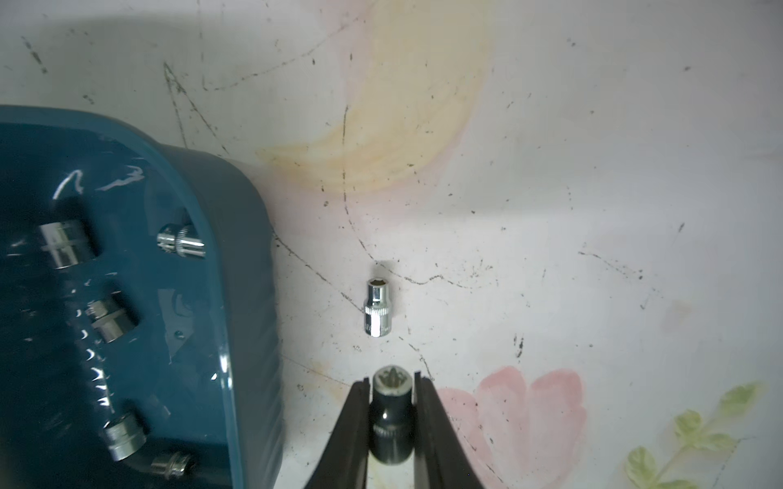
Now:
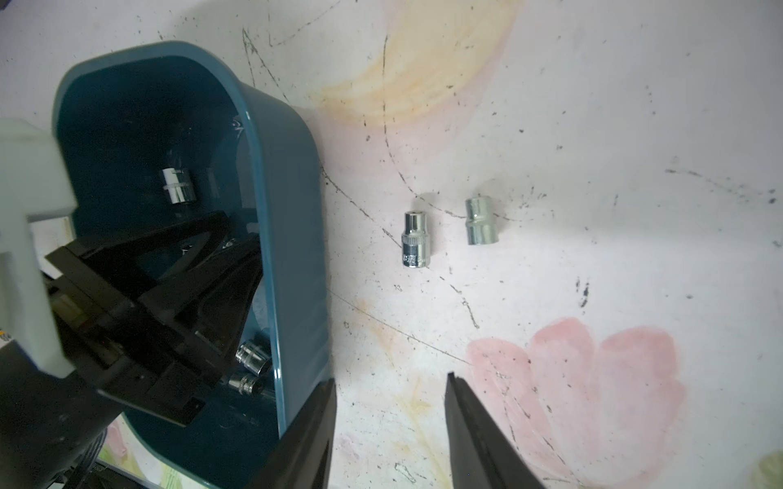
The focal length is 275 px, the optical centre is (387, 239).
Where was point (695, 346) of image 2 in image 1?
[593, 380]
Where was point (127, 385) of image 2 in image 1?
moved
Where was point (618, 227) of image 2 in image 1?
[545, 294]
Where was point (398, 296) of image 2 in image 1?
[357, 357]
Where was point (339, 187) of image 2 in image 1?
[293, 250]
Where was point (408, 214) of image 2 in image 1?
[370, 285]
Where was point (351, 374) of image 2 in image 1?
[306, 435]
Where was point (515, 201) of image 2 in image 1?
[467, 271]
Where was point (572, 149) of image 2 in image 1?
[513, 231]
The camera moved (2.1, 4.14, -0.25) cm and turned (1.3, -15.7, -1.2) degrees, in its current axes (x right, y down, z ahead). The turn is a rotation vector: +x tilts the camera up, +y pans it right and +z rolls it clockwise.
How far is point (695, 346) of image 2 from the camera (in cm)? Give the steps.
Same point in image 1: (593, 380)
Lens distortion: small, but non-square pixels can throw off triangulation
Depth ≈ 13.1 cm
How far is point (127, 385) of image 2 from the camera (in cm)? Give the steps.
Same point in image 1: it moved, so can't triangulate
Depth ≈ 11.7 cm
